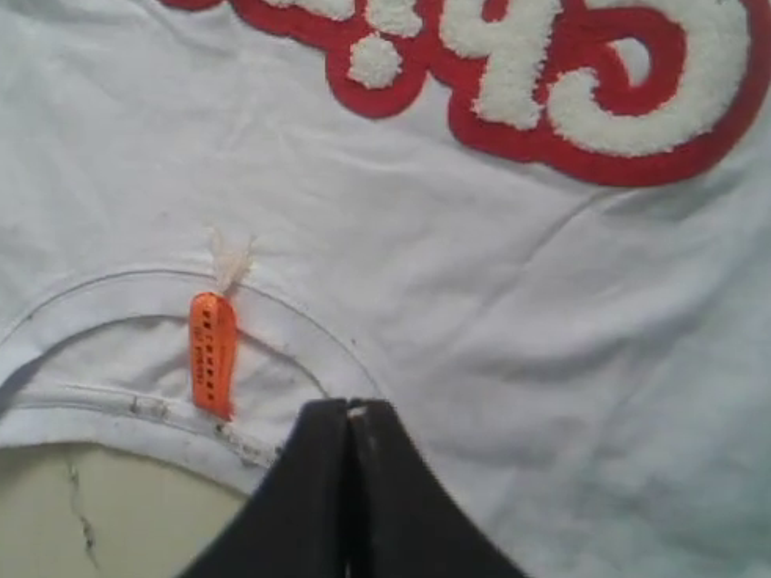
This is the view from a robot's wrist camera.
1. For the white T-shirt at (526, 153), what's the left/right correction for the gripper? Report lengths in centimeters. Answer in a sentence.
Lining my fingers up with the white T-shirt at (526, 153) takes a sideways move of 6.4 cm to the right.
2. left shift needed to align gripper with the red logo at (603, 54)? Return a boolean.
false
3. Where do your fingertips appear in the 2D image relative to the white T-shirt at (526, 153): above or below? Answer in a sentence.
In the 2D image, the fingertips are below the white T-shirt at (526, 153).
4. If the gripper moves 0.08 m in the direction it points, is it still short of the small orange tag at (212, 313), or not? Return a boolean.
true
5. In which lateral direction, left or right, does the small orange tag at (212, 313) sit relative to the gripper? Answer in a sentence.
Horizontally, the small orange tag at (212, 313) is offset from the gripper to the left.
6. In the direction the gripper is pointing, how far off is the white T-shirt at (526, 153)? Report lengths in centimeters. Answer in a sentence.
The white T-shirt at (526, 153) lies ahead of the gripper tips, along the gripper axis, by 17.1 cm.
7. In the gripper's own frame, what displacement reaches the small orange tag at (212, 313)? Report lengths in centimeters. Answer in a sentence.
You'd move 5.2 cm to the left, 5.5 cm down and 16.9 cm forward.
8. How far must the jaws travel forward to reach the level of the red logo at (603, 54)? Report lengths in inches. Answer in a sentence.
The forward distance from the fingertips along the approach axis to the red logo at (603, 54) is 6.9 in.
